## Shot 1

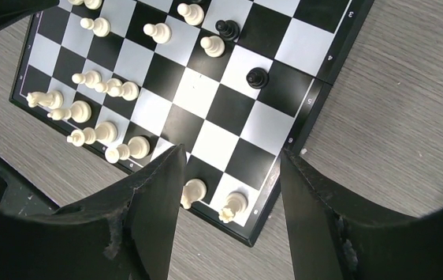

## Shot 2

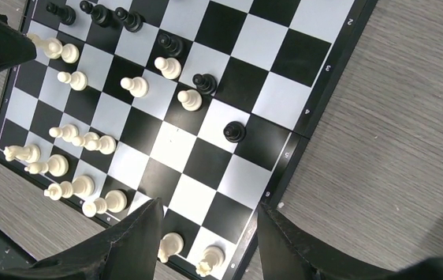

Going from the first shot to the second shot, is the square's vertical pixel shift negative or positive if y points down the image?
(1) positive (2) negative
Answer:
(1) positive
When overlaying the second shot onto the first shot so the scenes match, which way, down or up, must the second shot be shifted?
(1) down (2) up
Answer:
(2) up
